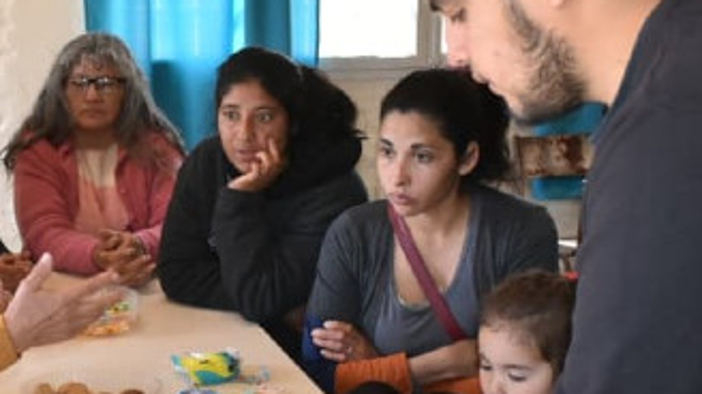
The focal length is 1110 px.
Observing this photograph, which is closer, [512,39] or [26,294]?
[512,39]

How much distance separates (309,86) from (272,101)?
0.11m

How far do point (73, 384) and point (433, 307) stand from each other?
0.80 m

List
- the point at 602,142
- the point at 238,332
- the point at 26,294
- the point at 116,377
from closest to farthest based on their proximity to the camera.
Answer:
the point at 602,142 → the point at 26,294 → the point at 116,377 → the point at 238,332

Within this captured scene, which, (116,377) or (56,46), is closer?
(116,377)

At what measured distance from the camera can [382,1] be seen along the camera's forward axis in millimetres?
4983

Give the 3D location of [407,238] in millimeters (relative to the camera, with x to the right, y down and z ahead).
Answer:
(117, 90, 2401)

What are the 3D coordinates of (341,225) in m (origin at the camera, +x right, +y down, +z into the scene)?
(-0.02, 0.06, 2.48)

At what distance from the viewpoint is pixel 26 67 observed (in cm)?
436

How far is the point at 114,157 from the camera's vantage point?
335cm

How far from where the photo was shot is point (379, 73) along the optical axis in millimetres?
4963

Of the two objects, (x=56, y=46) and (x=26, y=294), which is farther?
(x=56, y=46)

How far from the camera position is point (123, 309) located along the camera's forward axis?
2.44 metres

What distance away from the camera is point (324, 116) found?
2.82 m

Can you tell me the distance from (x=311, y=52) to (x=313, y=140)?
1.95m

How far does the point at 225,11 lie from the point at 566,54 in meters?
3.67

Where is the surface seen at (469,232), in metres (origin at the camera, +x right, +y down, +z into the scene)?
(0.25, 0.08, 2.40)

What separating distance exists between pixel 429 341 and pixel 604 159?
4.96 feet

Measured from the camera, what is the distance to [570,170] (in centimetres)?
520

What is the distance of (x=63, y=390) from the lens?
1.89m

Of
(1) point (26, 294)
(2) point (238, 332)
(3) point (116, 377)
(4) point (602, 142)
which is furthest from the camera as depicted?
(2) point (238, 332)

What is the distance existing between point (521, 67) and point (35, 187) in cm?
241

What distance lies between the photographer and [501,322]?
1.94 metres
